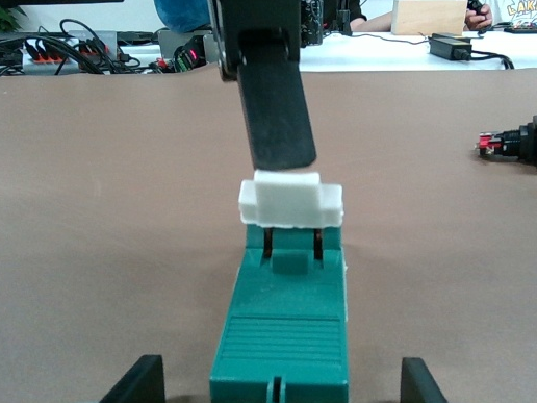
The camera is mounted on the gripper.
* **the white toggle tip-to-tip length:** 0.04 m
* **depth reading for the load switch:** 0.14 m
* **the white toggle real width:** 0.02 m
